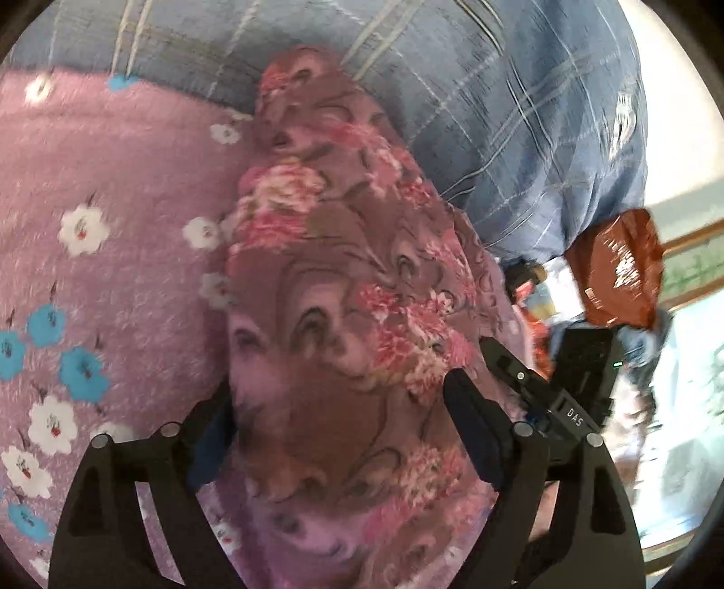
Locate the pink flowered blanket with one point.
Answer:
(113,181)

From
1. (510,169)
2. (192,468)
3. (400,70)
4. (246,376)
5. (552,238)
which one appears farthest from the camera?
(552,238)

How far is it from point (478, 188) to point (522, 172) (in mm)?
61

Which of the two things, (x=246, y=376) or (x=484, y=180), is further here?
(x=484, y=180)

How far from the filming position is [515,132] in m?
0.201

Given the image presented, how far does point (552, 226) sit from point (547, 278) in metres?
0.107

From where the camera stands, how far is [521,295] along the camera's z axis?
405mm

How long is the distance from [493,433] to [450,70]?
0.231 m

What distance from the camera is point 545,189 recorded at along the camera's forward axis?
272 millimetres

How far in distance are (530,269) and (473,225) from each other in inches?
6.70

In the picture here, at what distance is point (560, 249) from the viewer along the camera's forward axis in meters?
0.397

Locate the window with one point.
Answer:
[693,317]

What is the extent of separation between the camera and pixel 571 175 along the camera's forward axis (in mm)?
246

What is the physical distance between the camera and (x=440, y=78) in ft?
0.512

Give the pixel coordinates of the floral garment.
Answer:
[344, 290]

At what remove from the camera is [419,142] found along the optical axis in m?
0.214

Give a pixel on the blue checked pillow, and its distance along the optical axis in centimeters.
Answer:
(521, 136), 20.5 centimeters

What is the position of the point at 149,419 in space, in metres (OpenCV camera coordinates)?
(-0.084, 0.050, 0.083)

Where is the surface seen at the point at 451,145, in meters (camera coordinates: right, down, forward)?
(0.091, -0.141, 0.218)

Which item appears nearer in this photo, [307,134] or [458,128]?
[307,134]

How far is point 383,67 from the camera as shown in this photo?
147 mm
